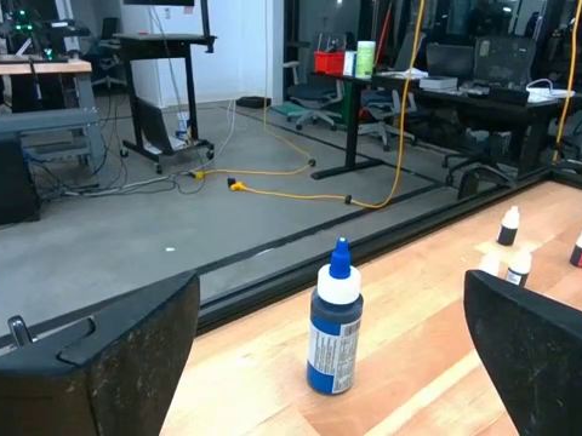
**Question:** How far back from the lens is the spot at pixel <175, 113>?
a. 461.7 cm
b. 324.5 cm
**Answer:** b

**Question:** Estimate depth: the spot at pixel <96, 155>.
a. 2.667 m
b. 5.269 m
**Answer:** a

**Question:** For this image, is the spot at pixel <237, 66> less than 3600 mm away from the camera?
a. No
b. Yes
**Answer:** a

